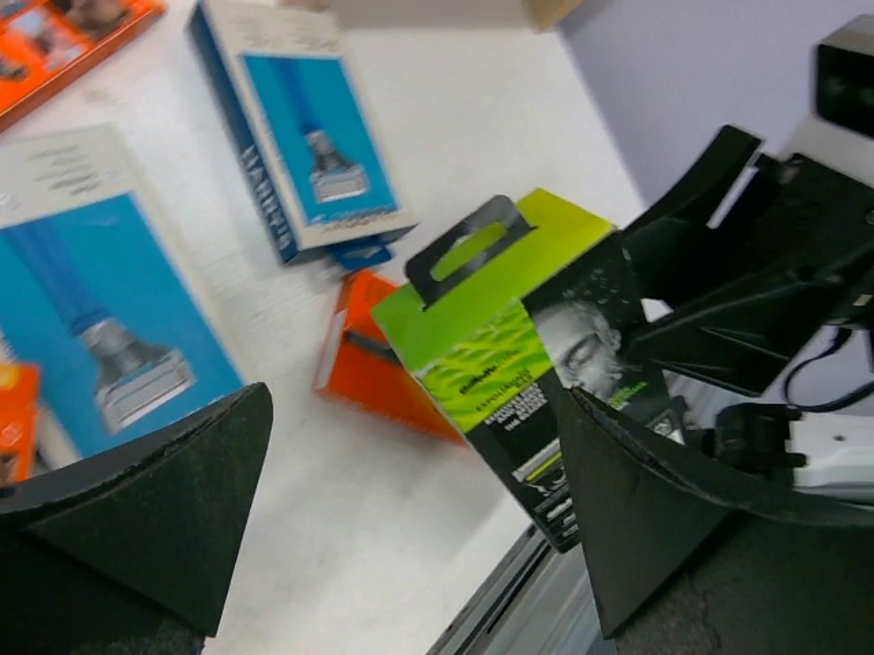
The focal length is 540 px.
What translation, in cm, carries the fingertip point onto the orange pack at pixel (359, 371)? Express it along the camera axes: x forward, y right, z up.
(23.0, -4.7, -1.0)

